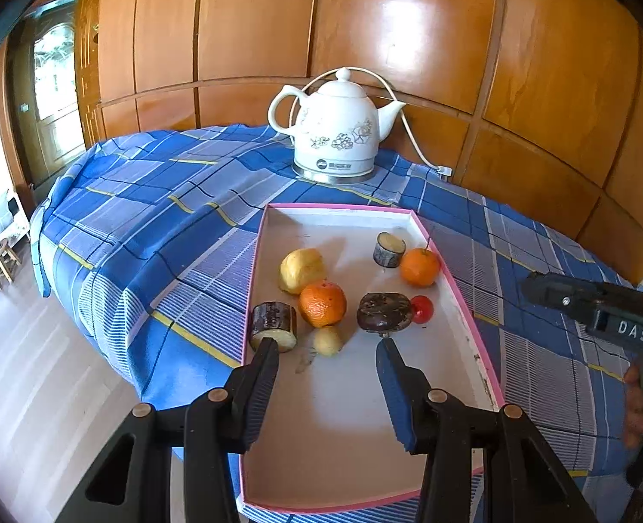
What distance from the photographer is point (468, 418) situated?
63mm

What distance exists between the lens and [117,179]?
445 mm

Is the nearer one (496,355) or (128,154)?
(496,355)

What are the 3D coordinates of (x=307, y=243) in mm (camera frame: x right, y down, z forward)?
(-16, -21, 301)

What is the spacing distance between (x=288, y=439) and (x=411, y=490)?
0.09 m

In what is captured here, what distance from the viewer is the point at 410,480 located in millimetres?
126

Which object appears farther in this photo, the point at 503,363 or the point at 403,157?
the point at 403,157

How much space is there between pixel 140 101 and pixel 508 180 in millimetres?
1218

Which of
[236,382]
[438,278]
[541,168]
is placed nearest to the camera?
[236,382]

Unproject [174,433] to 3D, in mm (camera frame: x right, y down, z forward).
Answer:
(-46, 52, 59)

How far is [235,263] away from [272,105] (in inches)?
11.82

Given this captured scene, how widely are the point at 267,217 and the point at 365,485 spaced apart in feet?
0.94

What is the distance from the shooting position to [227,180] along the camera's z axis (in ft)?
1.32

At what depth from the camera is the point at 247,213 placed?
0.35 meters

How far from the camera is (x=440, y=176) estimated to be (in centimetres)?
51.8

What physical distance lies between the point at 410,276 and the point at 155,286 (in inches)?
10.04

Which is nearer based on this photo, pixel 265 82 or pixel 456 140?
pixel 456 140

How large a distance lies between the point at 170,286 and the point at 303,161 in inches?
11.86

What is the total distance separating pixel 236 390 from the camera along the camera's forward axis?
0.252 ft

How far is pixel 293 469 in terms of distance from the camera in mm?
132

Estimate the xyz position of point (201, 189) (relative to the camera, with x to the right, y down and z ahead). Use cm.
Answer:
(-18.8, -11.5, 37.3)

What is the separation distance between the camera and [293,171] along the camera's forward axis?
1.489ft

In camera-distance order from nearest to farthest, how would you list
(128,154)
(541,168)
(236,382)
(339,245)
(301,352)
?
(236,382)
(301,352)
(339,245)
(541,168)
(128,154)
